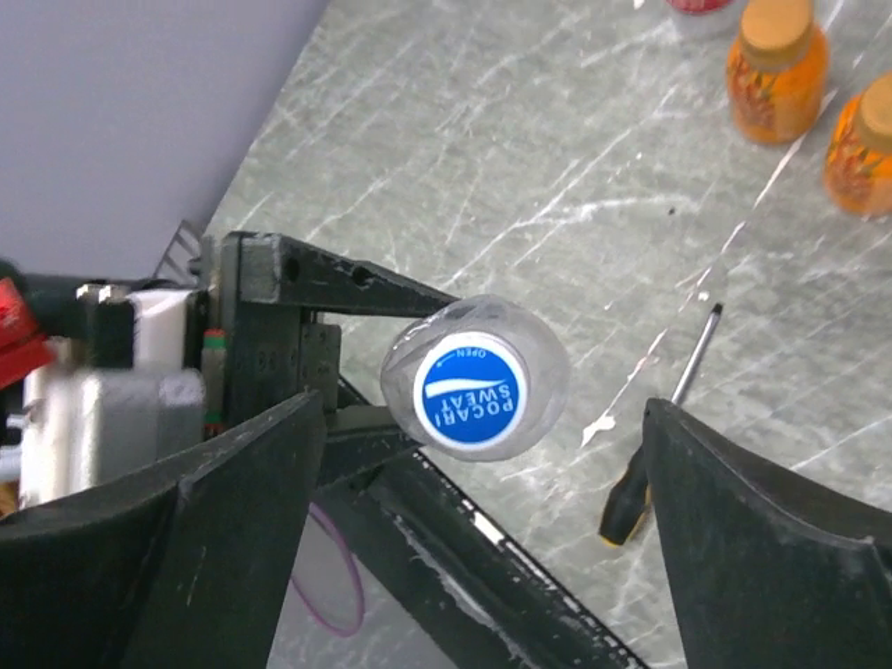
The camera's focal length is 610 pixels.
In this image, the depth of the blue bottle cap is roughly 151 mm.
Measured across, the blue bottle cap comes to 29 mm.
